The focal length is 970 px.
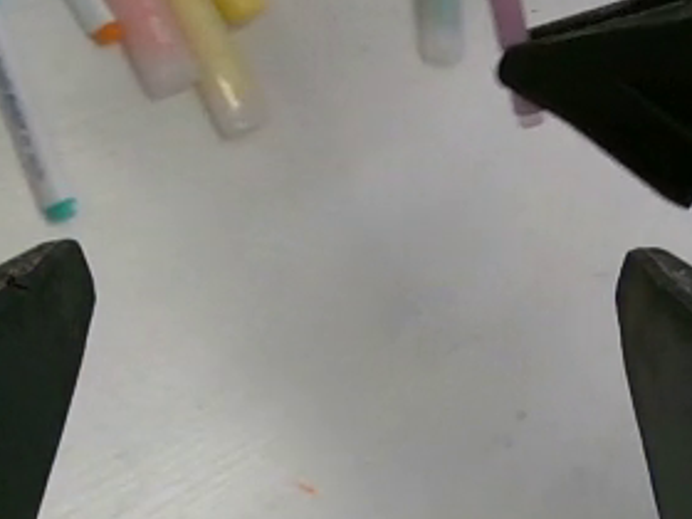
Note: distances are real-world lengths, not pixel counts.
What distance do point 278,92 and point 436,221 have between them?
0.107 metres

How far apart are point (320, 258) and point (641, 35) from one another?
21.2cm

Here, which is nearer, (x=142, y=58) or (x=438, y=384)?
(x=142, y=58)

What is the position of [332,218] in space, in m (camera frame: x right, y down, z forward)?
(-0.006, -0.020, 0.473)

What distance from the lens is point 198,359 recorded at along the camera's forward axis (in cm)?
42.8

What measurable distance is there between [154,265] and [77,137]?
0.064 meters

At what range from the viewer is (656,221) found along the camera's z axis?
592 mm

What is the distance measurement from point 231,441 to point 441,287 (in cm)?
13.6

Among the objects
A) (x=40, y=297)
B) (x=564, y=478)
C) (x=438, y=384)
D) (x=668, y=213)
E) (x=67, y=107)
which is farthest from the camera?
(x=668, y=213)

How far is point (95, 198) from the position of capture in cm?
41.3

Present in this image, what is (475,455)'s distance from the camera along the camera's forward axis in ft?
1.624

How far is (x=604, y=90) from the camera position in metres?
0.311

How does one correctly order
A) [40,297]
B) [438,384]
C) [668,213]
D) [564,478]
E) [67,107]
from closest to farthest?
[40,297]
[67,107]
[438,384]
[564,478]
[668,213]

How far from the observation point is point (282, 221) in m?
0.458

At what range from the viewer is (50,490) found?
38.9 cm

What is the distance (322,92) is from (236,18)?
6.0cm

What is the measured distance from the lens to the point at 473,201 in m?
0.519

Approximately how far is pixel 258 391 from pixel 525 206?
0.192 meters

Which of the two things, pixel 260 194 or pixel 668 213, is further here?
pixel 668 213

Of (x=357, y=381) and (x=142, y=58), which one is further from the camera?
(x=357, y=381)

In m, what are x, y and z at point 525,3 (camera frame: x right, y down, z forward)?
(0.107, -0.152, 0.563)

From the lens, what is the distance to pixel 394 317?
1.584 ft

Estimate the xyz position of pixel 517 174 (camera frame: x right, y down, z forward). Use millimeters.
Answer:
(96, -48, 539)
